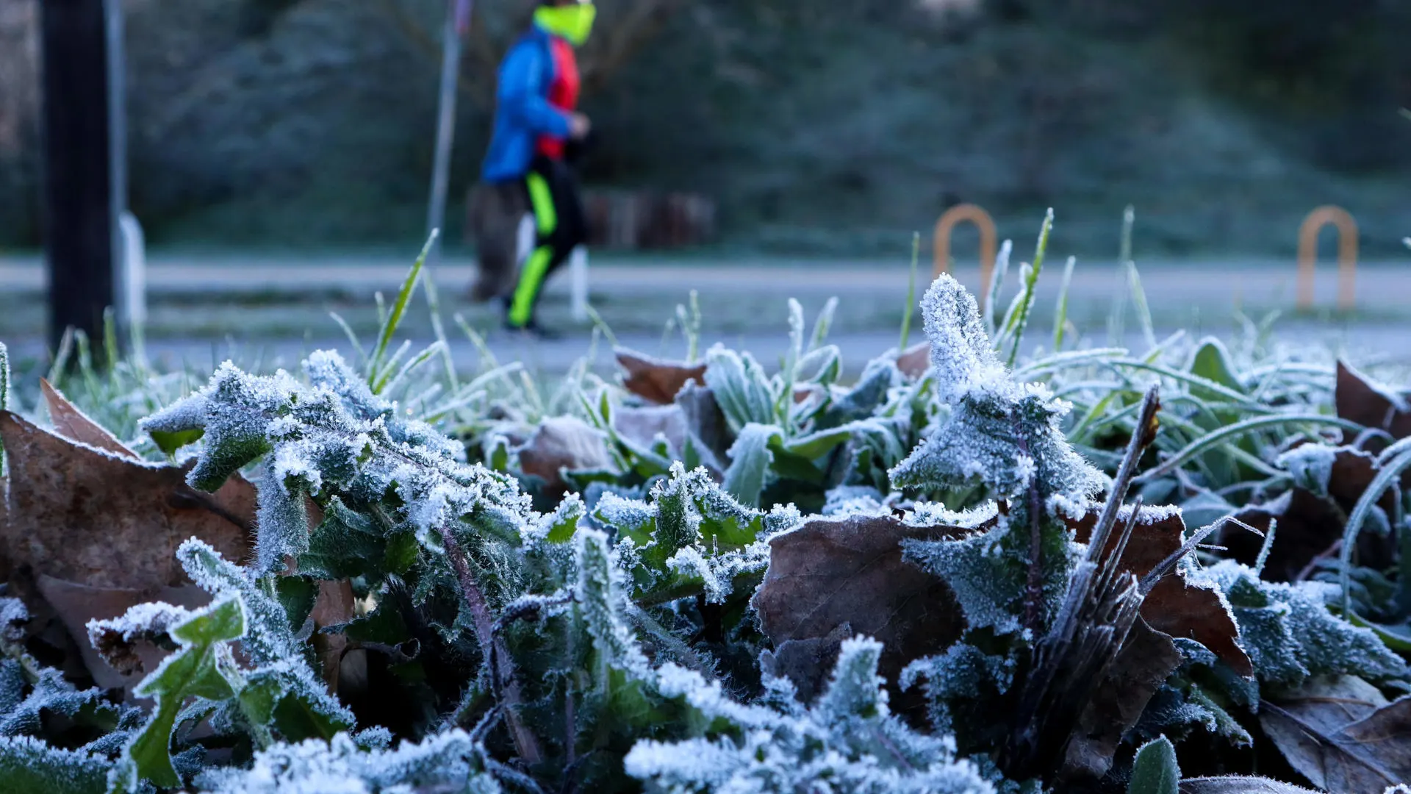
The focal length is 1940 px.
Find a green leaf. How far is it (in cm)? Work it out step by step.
Position in the image: (185, 683)
Endpoints: (130, 789), (233, 596)
Size in the image = √((233 - 130)² + (789 - 596)²) = 219 px
True size ≈ 4.5 cm
Distance from the camera = focal length × true size / size in the image = 1940 × 4.5 / 219 = 39.9 cm
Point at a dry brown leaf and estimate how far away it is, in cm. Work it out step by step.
Position in the image: (855, 592)
Endpoints: (759, 587), (954, 598)
Size in the image = √((954 - 759)² + (598 - 587)²) = 195 px
True size ≈ 4.6 cm
Distance from the camera = focal length × true size / size in the image = 1940 × 4.6 / 195 = 45.8 cm
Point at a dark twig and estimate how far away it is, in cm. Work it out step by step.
Position in the image: (1081, 629)
Endpoints: (1027, 775), (1157, 392)
Size in the image = √((1157 - 1027)² + (775 - 392)²) = 404 px
True size ≈ 8.8 cm
Distance from the camera = focal length × true size / size in the image = 1940 × 8.8 / 404 = 42.3 cm
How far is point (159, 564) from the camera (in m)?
0.517
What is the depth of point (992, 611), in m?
0.423
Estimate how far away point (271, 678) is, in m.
0.416
